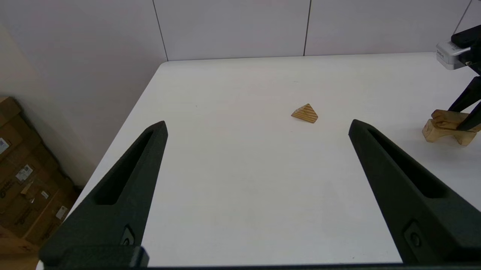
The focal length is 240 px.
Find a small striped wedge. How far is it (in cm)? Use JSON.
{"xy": [304, 113], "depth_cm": 47.7}
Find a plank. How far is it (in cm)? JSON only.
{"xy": [451, 117], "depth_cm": 38.6}
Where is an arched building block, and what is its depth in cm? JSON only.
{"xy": [435, 133], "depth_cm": 39.9}
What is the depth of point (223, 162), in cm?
39.7
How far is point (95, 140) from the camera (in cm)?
96.1
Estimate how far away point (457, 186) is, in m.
0.34
